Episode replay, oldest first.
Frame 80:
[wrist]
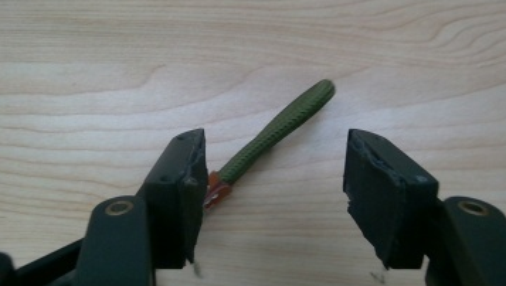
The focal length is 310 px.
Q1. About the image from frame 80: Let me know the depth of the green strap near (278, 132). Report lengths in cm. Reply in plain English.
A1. The green strap near (278, 132) appears at a camera distance of 13.6cm.

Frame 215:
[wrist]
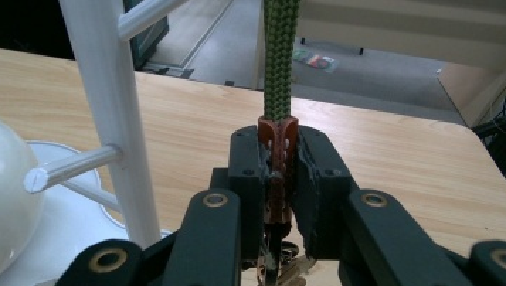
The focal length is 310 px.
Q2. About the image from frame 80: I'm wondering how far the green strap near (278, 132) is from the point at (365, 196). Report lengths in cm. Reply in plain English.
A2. The distance separating the point at (365, 196) and the green strap near (278, 132) is roughly 5.6cm.

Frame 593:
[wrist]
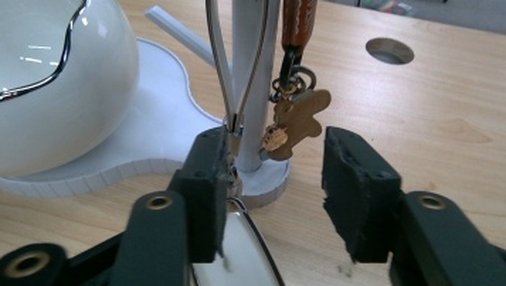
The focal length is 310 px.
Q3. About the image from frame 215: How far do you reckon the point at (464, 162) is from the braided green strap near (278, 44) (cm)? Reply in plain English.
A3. distance from the point at (464, 162) to the braided green strap near (278, 44) is roughly 37.9cm

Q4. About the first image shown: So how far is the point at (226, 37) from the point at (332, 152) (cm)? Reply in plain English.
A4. The Euclidean distance from the point at (226, 37) to the point at (332, 152) measures 8.3cm.

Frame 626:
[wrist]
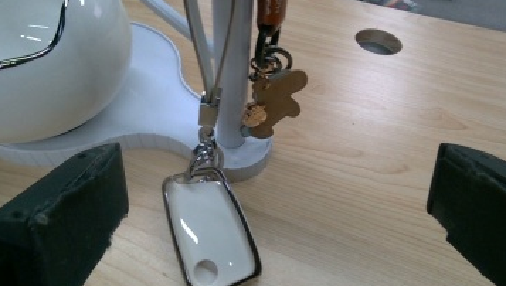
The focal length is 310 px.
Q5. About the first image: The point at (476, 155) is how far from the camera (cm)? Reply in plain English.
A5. The point at (476, 155) sits 14.6cm from the camera.

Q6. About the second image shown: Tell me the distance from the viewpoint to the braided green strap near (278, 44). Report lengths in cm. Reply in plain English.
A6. The camera sees the braided green strap near (278, 44) at a depth of 8.2cm.

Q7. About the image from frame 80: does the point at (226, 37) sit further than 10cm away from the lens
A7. yes

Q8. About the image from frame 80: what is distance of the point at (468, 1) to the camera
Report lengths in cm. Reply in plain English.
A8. The distance between the lens and the point at (468, 1) is 15.9cm.

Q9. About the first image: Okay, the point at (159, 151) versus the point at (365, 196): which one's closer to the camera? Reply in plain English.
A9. Of the point at (159, 151) and the point at (365, 196), the lower depth value goes to the point at (365, 196).

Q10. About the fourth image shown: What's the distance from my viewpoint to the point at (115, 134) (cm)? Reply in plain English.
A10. The distance between the lens and the point at (115, 134) is 21.3cm.

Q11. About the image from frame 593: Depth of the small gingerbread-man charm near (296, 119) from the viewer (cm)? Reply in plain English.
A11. The distance from the camera to the small gingerbread-man charm near (296, 119) is 17.0cm.

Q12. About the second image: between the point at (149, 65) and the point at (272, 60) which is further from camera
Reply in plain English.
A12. As for the point at (149, 65) and the point at (272, 60), the farther away is the point at (149, 65).

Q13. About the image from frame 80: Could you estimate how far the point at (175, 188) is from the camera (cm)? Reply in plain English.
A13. By my estimate, the point at (175, 188) is 7.0cm from the camera.

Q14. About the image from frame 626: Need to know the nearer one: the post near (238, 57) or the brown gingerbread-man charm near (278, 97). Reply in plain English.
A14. Between the post near (238, 57) and the brown gingerbread-man charm near (278, 97), the one closer to the camera is the post.

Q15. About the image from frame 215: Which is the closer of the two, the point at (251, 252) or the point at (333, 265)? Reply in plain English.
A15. Of the point at (333, 265) and the point at (251, 252), the one nearer the lens is the point at (251, 252).

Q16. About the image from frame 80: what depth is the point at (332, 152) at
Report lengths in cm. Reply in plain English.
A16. The depth of the point at (332, 152) is 15.1cm.

